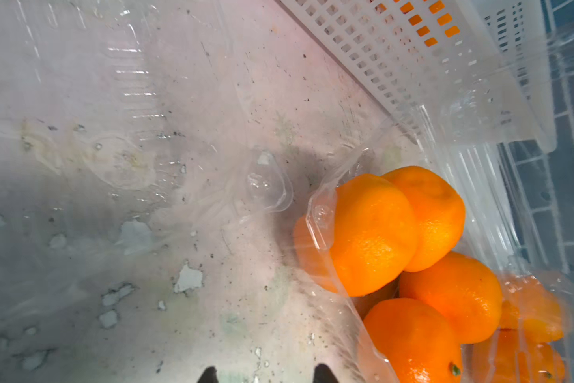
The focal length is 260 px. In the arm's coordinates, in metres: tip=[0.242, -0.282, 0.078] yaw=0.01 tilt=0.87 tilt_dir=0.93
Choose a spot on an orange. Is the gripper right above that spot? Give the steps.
Orange: pixel (436, 202)
Going straight down, the gripper lands at: (196, 333)
Gap right in the picture ≈ 0.135 m
Gap up in the picture ≈ 0.073 m
Picture right, in the arm's axes = (cos(yaw), sin(yaw)) = (cos(0.01), sin(0.01)) = (1.000, 0.010)
Picture up, in the arm's axes = (-sin(yaw), cos(yaw)) = (-0.010, 1.000)
Move = gap right · picture right + gap up · picture up = 0.135 · (1.000, 0.010) + 0.073 · (-0.010, 1.000) = (0.134, 0.074) m
Goal = tip + move = (0.242, -0.282) + (0.134, 0.074) = (0.376, -0.208) m
Length of the move = √(0.134² + 0.074²) = 0.153 m
Lined up (within 0.02 m)? 0.153 ≥ 0.02, so no
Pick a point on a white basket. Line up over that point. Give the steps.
White basket: pixel (394, 18)
Going straight down, the gripper lands at: (196, 333)
Gap right in the picture ≈ 0.114 m
Gap up in the picture ≈ 0.201 m
Picture right, in the arm's axes = (cos(yaw), sin(yaw)) = (cos(0.01), sin(0.01)) = (1.000, 0.010)
Picture up, in the arm's axes = (-sin(yaw), cos(yaw)) = (-0.010, 1.000)
Move = gap right · picture right + gap up · picture up = 0.114 · (1.000, 0.010) + 0.201 · (-0.010, 1.000) = (0.112, 0.202) m
Goal = tip + move = (0.242, -0.282) + (0.112, 0.202) = (0.354, -0.080) m
Length of the move = √(0.112² + 0.202²) = 0.231 m
Already lined up (within 0.02 m)? 0.231 ≥ 0.02, so no
